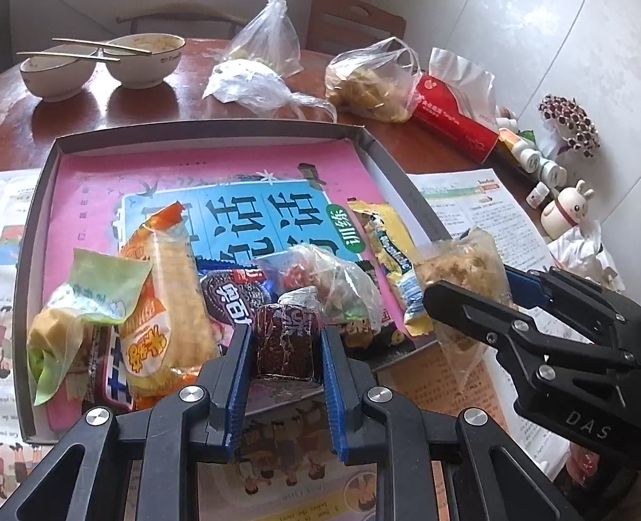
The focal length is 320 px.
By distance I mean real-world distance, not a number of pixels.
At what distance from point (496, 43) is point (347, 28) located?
554mm

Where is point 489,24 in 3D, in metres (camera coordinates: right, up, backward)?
(0.577, 0.752, -0.699)

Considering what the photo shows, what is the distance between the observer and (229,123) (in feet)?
0.831

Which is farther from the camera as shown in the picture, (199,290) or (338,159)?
(338,159)

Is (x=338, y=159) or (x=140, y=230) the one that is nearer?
(x=140, y=230)

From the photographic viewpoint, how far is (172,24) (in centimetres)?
82.3

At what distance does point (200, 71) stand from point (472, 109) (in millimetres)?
445

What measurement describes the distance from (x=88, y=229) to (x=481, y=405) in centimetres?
32.2

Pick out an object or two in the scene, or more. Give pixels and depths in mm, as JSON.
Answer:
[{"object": "tray", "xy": [214, 130], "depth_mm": 250}, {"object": "orange pack", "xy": [163, 306], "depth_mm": 122}, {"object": "green pouch", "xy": [87, 296], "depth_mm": 135}, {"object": "small dark red snack", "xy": [284, 343], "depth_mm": 105}, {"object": "yellow wrapper", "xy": [385, 239], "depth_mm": 230}, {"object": "dark cookie pack", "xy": [234, 299], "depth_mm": 162}]

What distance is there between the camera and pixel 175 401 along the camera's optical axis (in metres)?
0.072

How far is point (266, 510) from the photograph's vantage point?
0.128m

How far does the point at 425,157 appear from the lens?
1.370 feet

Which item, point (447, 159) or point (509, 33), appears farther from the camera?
point (509, 33)

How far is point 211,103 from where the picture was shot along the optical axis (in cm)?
33.7

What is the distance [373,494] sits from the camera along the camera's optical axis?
0.149m

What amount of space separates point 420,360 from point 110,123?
375mm

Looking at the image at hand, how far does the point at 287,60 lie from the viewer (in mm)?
397

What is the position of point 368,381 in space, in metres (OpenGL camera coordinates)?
(0.015, -0.036, -0.090)
